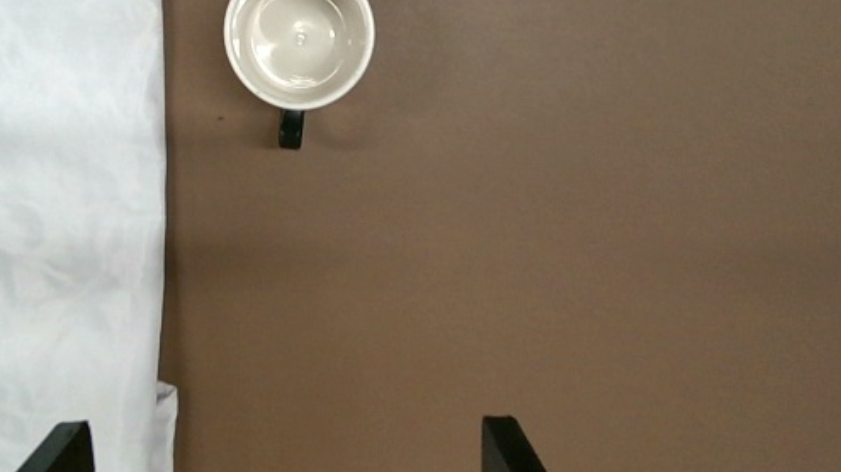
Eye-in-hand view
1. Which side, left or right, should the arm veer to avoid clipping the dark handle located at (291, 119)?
right
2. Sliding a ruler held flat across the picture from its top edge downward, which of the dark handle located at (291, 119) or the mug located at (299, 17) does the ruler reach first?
the mug
